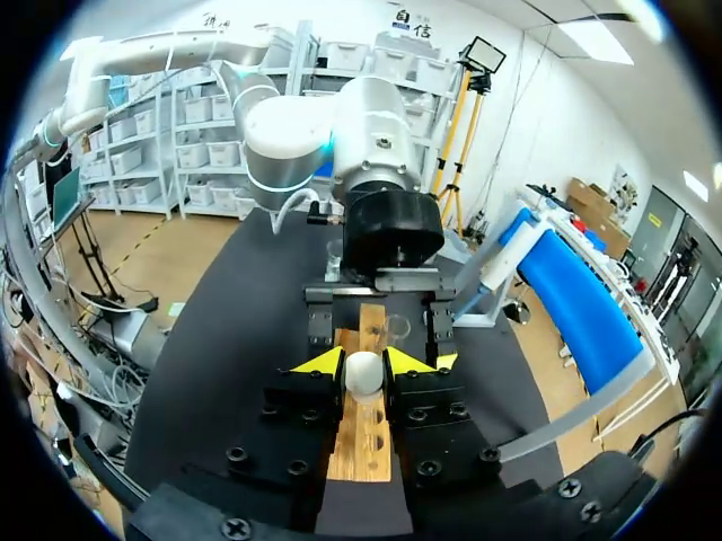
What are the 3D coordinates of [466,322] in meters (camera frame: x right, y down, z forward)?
(0.203, 0.121, 0.440)

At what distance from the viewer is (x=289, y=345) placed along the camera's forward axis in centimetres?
35.7

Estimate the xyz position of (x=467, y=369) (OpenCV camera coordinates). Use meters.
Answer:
(0.180, 0.188, 0.365)

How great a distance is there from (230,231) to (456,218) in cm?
228.1

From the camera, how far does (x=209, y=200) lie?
1.898 m

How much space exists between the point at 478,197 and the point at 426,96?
58.18 inches

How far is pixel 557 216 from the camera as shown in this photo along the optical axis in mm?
1535

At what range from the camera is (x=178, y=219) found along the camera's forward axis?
6.227 ft

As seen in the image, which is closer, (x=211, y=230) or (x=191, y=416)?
(x=191, y=416)

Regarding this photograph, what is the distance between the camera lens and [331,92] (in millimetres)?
1307

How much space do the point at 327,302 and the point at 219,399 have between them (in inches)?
9.79

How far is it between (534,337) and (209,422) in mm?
2024

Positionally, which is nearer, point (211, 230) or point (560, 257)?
point (560, 257)

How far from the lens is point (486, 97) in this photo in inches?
67.35

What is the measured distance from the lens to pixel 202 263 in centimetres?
150.0

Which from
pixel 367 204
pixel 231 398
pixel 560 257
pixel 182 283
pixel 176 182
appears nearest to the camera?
pixel 367 204

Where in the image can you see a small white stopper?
(363, 373)

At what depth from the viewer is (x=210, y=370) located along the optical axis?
28.3 centimetres
